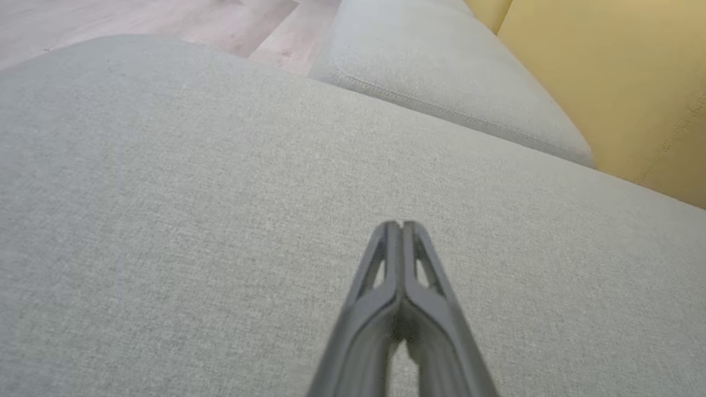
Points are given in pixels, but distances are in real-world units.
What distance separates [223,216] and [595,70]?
981mm

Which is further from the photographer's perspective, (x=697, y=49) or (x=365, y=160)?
(x=697, y=49)

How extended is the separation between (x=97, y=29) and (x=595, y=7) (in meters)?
1.457

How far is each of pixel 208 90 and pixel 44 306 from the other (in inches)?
10.22

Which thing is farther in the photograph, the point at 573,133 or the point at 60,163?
the point at 573,133

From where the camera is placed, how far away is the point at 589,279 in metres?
0.323

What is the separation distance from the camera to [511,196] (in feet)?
1.305

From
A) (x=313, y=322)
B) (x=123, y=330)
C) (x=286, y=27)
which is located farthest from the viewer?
(x=286, y=27)

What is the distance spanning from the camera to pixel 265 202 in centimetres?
30.2

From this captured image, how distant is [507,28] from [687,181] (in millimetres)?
1040

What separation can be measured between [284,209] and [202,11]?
1752 mm

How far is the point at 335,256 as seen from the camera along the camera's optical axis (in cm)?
27.7

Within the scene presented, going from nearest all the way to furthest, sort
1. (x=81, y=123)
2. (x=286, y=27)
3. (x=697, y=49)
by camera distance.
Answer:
(x=81, y=123) → (x=697, y=49) → (x=286, y=27)

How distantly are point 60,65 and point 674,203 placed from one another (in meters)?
0.776

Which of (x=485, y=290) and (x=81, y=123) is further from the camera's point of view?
(x=81, y=123)

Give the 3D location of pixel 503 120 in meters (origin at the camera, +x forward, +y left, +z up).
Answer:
(0.737, -0.275, 0.143)

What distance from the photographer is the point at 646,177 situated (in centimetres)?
73.6

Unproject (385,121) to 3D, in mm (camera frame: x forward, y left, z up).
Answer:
(468, -37, 87)

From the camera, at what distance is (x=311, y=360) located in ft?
0.732

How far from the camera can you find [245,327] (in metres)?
0.228

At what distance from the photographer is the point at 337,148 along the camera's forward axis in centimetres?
38.3

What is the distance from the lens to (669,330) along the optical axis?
0.985 feet

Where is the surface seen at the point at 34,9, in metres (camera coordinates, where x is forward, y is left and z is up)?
(1.331, 0.968, 0.576)
